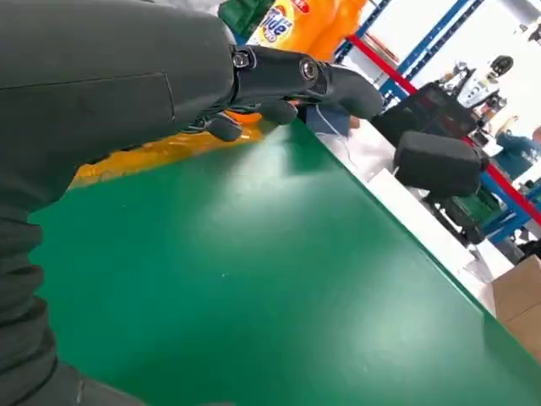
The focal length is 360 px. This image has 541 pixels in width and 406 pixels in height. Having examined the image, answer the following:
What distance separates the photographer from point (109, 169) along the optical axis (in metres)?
0.367

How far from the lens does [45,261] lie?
0.268 metres

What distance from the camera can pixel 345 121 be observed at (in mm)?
971

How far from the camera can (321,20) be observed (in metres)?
0.541
